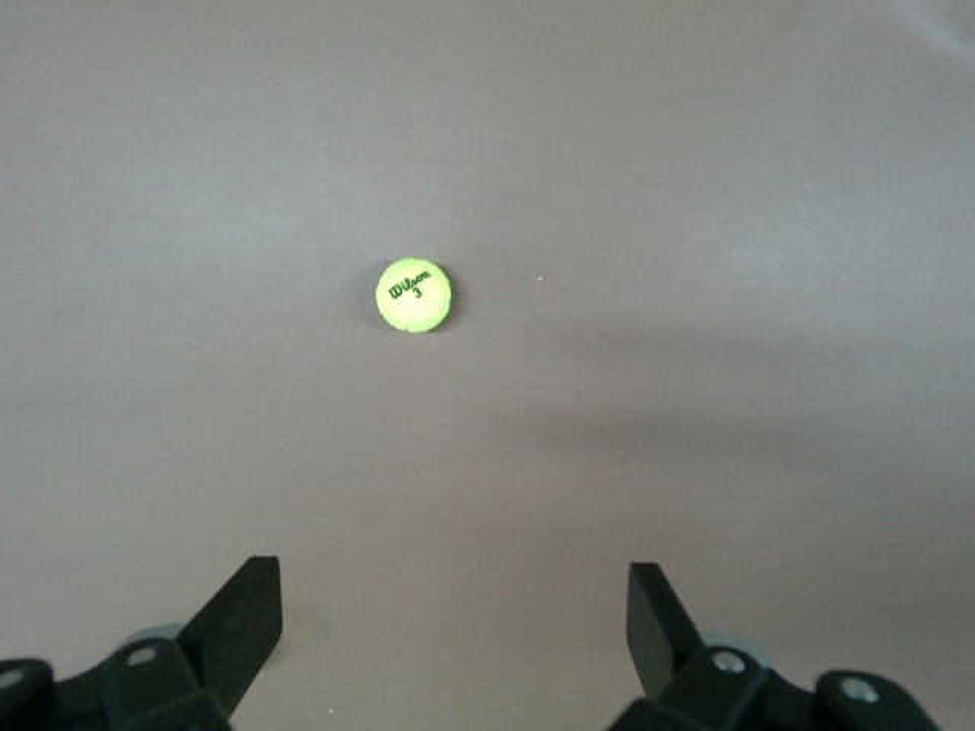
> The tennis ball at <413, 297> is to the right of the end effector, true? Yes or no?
no
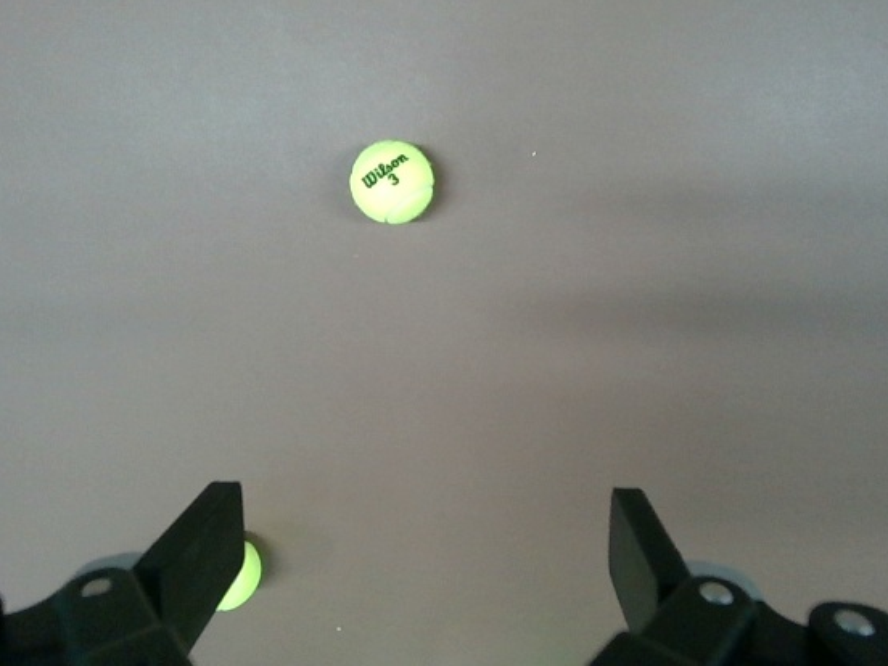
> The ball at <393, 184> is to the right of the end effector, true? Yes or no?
no
